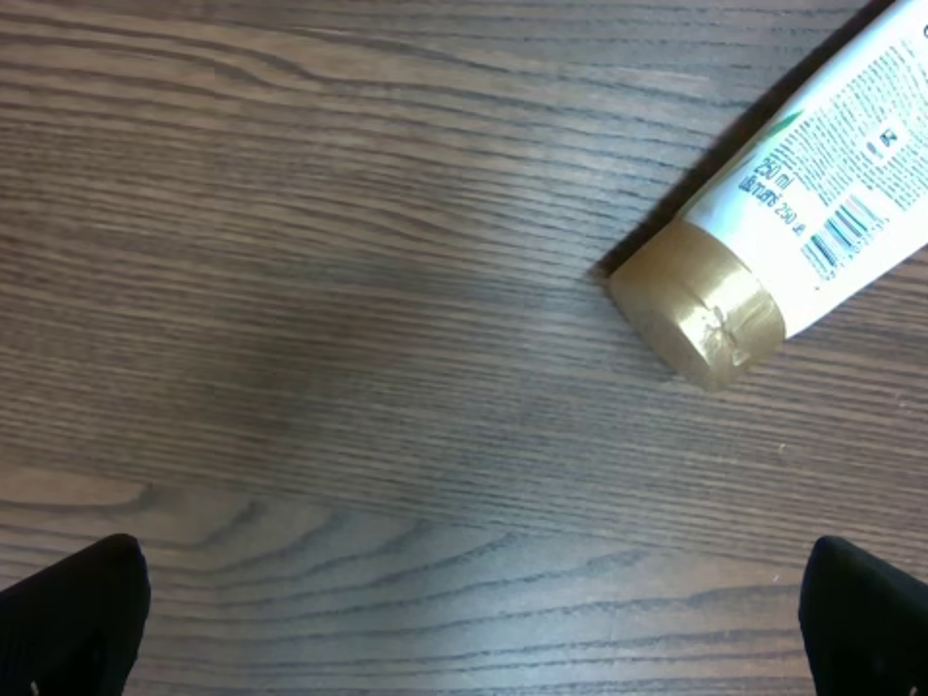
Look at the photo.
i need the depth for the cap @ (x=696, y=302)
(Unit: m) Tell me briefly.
Relative to the camera, the cap @ (x=696, y=302) sits at a depth of 0.17 meters.
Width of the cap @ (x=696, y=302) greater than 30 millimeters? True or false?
True
